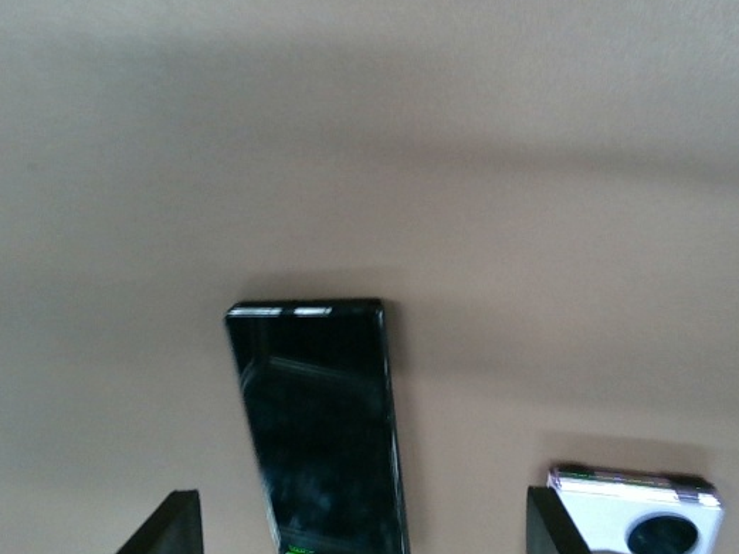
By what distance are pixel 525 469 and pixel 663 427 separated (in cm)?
6.5

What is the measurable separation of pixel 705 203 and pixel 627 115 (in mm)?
44

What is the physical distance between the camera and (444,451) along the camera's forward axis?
10.17 inches

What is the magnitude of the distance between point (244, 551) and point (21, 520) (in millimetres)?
140

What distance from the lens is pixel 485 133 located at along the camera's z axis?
0.196 m

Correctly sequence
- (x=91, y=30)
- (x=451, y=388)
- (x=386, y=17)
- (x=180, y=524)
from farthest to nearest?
(x=451, y=388)
(x=91, y=30)
(x=386, y=17)
(x=180, y=524)

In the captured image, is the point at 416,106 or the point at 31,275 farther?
the point at 31,275

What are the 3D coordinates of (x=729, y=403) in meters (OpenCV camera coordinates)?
(0.152, 0.053, 0.220)

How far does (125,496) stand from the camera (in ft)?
1.021

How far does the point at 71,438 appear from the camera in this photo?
300 mm

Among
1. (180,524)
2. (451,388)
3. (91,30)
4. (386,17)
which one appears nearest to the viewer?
(180,524)

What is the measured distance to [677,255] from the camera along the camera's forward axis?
0.200 meters

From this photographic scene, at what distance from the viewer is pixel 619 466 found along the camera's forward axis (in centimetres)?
24.4

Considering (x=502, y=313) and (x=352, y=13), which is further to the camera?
(x=502, y=313)

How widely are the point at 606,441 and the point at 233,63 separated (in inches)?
8.67

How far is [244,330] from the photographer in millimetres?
239

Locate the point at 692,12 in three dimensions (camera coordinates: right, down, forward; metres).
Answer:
(0.102, -0.084, 0.168)

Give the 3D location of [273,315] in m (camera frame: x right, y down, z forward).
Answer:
(-0.040, 0.016, 0.234)

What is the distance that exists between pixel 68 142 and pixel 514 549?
28.0cm

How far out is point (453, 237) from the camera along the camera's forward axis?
0.214 m

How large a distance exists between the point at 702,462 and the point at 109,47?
0.298 meters

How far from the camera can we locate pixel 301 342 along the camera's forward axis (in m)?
0.237
